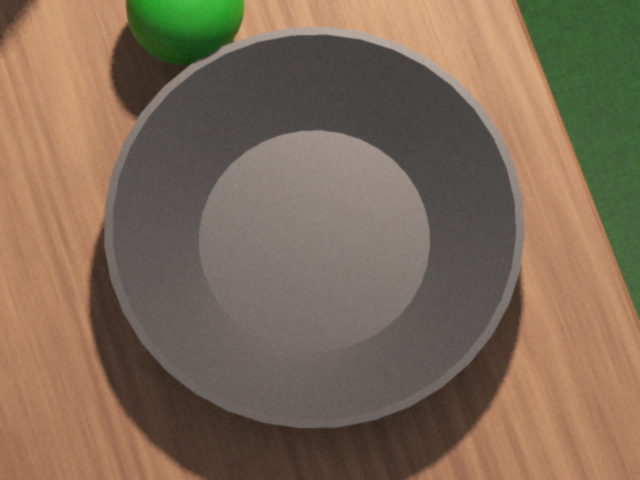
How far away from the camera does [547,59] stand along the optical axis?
1869 mm

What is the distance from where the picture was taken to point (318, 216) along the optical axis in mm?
1010

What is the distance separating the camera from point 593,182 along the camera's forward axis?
1.844 meters

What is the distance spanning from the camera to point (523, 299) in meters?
1.005

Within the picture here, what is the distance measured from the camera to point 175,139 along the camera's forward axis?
100.6 cm

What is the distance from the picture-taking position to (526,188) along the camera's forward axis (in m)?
1.017

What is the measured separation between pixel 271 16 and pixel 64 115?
3.33 inches

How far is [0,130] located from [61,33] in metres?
0.043

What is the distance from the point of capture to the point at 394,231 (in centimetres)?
100.8

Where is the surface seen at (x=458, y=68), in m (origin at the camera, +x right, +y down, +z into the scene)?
(0.051, -0.063, 1.031)

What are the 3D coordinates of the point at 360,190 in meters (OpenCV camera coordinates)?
(0.015, -0.018, 1.013)

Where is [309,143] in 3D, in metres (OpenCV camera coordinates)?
(-0.004, -0.035, 1.018)

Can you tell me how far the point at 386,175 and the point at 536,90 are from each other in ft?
0.213

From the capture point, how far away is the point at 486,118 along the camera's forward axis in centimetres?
100.0

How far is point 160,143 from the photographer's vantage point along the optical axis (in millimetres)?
1003

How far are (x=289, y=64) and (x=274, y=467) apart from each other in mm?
145

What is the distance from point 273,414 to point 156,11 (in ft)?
0.490

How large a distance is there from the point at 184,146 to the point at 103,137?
0.111 ft
